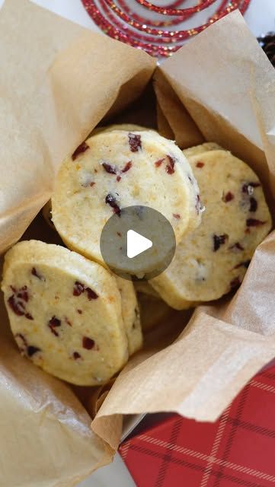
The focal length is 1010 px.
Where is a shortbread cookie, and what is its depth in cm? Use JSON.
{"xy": [217, 232], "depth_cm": 35.4}
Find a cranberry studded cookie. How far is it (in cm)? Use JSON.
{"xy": [122, 186], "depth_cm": 33.9}
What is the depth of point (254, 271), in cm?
33.8
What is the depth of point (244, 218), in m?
0.355
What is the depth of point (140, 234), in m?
0.339
